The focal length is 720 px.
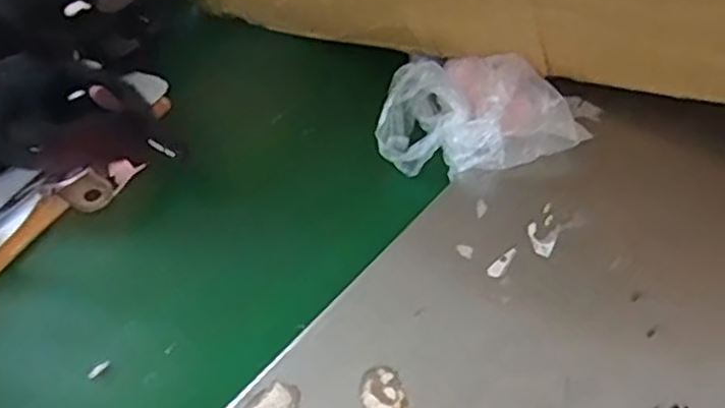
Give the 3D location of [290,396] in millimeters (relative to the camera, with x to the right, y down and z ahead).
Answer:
(-37, 98, 368)

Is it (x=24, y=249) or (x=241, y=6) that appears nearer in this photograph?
(x=24, y=249)

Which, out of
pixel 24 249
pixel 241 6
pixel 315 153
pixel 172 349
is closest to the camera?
pixel 172 349

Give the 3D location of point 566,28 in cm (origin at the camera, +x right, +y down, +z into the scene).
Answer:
(12.5, -10.7, 43.1)

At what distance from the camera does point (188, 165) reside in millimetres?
503

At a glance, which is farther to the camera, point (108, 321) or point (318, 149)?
point (318, 149)

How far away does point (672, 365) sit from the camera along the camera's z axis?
37.1cm

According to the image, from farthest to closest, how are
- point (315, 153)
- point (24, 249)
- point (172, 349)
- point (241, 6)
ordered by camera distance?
point (241, 6) → point (315, 153) → point (24, 249) → point (172, 349)

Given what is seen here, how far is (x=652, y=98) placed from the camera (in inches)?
18.76

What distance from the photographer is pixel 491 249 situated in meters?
0.422

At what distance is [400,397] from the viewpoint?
36.6 cm

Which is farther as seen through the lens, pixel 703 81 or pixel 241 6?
pixel 241 6

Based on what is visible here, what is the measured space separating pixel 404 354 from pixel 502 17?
0.707 feet

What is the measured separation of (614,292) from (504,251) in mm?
66

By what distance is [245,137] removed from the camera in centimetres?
51.4

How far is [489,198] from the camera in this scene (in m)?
0.453

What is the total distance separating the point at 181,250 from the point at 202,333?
6.9cm

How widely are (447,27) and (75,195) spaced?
267 millimetres

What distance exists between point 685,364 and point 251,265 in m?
0.260

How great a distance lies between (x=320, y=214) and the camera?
0.480 m

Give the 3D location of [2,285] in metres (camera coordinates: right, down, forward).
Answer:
(-0.217, 0.049, 0.445)

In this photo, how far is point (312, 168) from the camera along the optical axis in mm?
499

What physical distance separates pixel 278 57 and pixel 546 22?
0.216 meters
